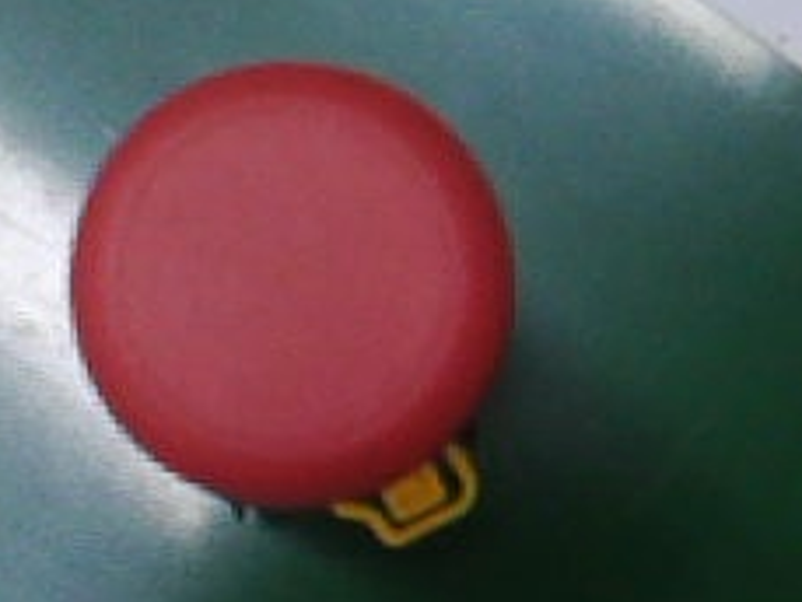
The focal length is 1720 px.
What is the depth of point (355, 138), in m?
0.084
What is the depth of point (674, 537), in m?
0.216
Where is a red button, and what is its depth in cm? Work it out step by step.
Position in the image: (292, 267)
Opposite edges: (294, 64), (294, 505)
Size in pixels = 505 − 64 = 441 px
Real size ≈ 2.2 cm
Distance from the camera = focal length × real size / size in pixels = 1720 × 2.2 / 441 = 8.6 cm
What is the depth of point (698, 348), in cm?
21.7
